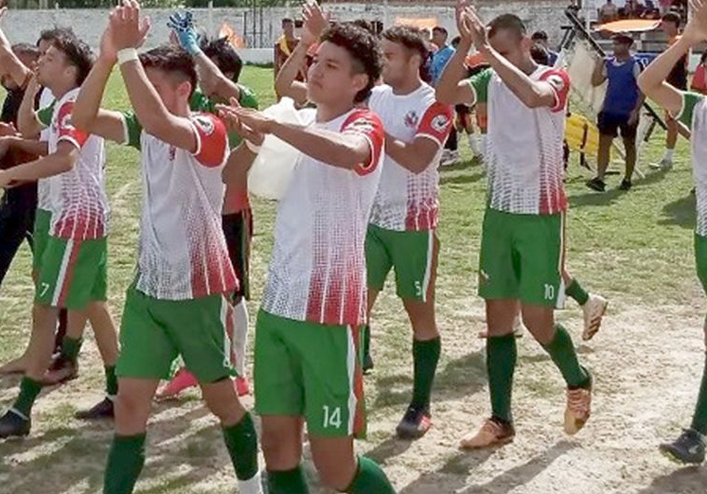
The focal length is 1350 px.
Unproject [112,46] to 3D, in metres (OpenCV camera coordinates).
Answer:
(-0.85, -0.71, 4.72)

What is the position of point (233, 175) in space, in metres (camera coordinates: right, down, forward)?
(-0.66, -0.39, 7.42)

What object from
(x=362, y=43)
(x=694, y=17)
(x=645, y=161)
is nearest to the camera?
(x=362, y=43)

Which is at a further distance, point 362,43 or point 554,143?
point 554,143

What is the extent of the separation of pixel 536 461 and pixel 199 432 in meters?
1.82

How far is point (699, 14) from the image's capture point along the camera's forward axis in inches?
246

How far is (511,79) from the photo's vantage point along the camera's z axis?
6.57 metres

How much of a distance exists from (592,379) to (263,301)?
402cm

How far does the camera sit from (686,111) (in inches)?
282

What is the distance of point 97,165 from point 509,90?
2221 mm

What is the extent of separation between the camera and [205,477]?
6669 mm

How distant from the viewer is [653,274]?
12.0 metres

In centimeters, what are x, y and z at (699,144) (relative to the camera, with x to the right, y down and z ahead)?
(174, -52, 705)

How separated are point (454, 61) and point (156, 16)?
48.6 m

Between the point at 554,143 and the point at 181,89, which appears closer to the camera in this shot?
the point at 181,89

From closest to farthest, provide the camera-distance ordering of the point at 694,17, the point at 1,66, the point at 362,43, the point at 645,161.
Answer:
the point at 362,43, the point at 694,17, the point at 1,66, the point at 645,161

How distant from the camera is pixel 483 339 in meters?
9.70

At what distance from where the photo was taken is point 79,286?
23.4 ft

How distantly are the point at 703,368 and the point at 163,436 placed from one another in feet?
10.5

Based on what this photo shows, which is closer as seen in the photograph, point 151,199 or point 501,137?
point 151,199

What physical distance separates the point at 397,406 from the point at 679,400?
1.68 metres

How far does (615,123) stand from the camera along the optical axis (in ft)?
56.7

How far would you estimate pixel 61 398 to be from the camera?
26.0 feet
